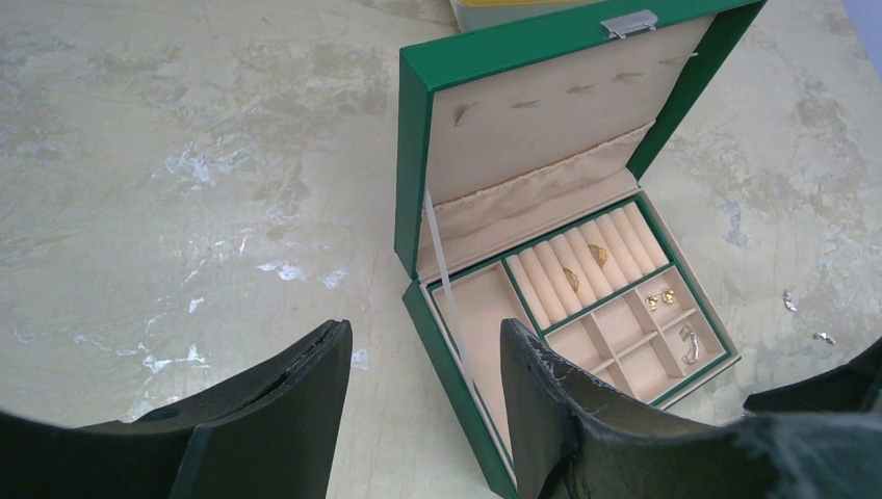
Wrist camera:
Which way should the gripper move sideways to back away from the box lid at 546,99, right or left, from the camera's view? left
Nudging the charm at 598,252 sideways with fingers on its right side in the camera's view: away from the gripper or toward the gripper? toward the gripper
